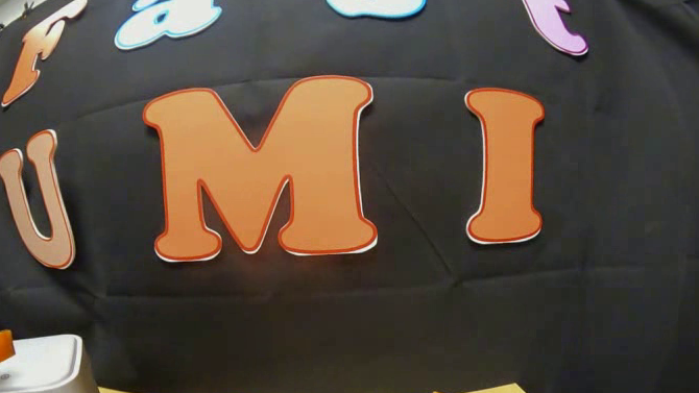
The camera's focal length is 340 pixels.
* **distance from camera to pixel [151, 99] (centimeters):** 51
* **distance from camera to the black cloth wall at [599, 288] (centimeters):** 61
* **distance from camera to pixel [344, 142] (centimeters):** 55
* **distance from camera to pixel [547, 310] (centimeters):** 61
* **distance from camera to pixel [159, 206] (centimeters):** 53
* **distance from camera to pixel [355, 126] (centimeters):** 55
